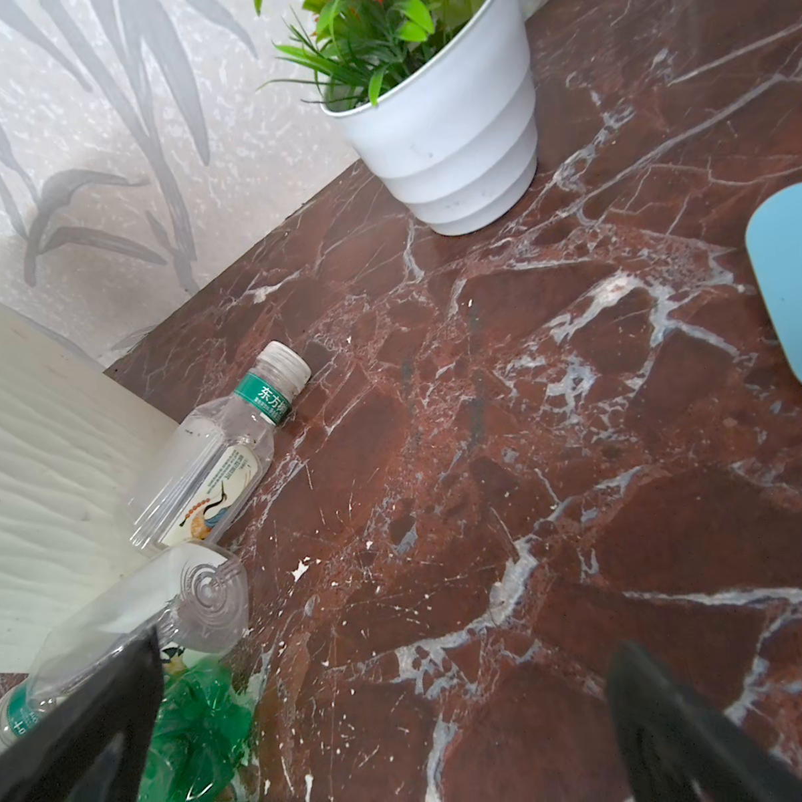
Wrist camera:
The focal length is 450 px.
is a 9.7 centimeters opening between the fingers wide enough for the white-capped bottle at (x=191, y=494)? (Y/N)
Y
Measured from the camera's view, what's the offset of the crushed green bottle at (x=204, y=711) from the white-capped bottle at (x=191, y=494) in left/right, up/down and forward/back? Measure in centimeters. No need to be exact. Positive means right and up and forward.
[+3, -9, -6]
